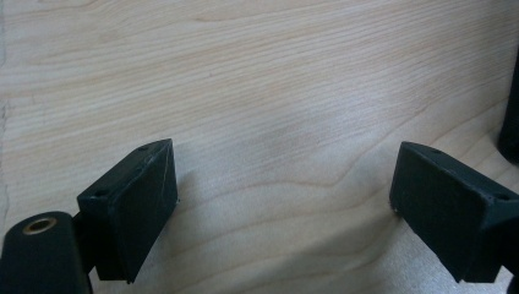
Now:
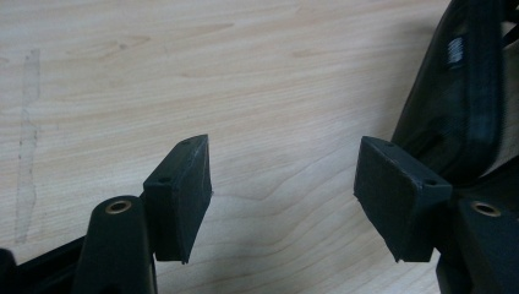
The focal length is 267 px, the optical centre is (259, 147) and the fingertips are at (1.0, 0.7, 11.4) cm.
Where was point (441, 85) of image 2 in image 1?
out of view
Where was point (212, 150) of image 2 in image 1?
[248, 119]
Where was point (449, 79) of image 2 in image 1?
out of view
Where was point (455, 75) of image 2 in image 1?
out of view
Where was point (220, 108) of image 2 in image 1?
[255, 59]
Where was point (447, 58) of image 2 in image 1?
out of view
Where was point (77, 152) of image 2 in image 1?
[63, 133]
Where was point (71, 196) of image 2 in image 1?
[58, 197]
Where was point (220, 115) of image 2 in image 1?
[256, 69]
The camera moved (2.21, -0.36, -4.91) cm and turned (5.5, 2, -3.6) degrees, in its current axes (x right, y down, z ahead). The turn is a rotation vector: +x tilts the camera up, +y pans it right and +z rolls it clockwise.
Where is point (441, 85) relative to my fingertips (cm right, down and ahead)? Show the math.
Same point in image 1: out of view, so can't triangulate
Depth by eye ≈ 12.4 cm
Right of the camera = (x − centre x) × depth / focal length = (441 − 259) × 12.4 / 267 = 8.5 cm
Down from the camera = (y − centre y) × depth / focal length = (85 − 147) × 12.4 / 267 = -2.9 cm
From the fingertips = (right, down, depth) − fingertips = (8.5, -2.9, 12.4) − (1.0, 0.7, 11.4) = (7.5, -3.6, 1.0) cm
Is that point where the fingertips would close? no
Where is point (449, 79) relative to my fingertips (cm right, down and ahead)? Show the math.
Same point in image 1: out of view, so can't triangulate
Depth by eye ≈ 12.1 cm
Right of the camera = (x − centre x) × depth / focal length = (449 − 259) × 12.1 / 267 = 8.6 cm
Down from the camera = (y − centre y) × depth / focal length = (79 − 147) × 12.1 / 267 = -3.1 cm
From the fingertips = (right, down, depth) − fingertips = (8.6, -3.1, 12.1) − (1.0, 0.7, 11.4) = (7.6, -3.8, 0.7) cm
Is that point where the fingertips would close? no
